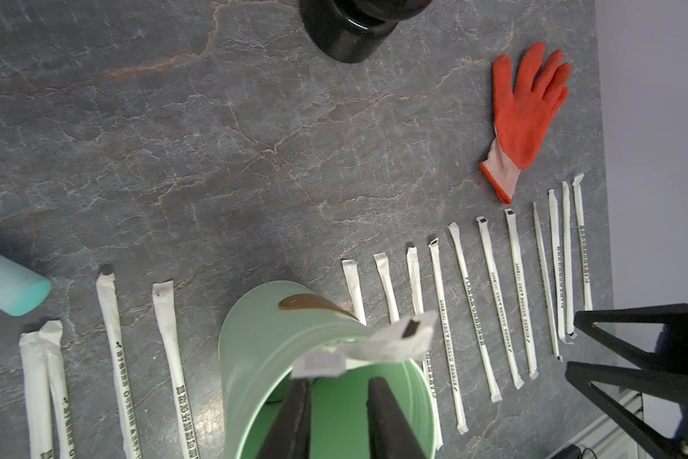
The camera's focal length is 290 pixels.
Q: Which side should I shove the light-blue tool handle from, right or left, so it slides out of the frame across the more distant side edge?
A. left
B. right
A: A
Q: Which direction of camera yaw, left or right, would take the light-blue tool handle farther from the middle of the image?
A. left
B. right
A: B
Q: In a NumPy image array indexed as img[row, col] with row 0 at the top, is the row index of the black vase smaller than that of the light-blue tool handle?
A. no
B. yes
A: B
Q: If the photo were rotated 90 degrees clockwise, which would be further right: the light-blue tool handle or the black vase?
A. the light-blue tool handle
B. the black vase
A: B
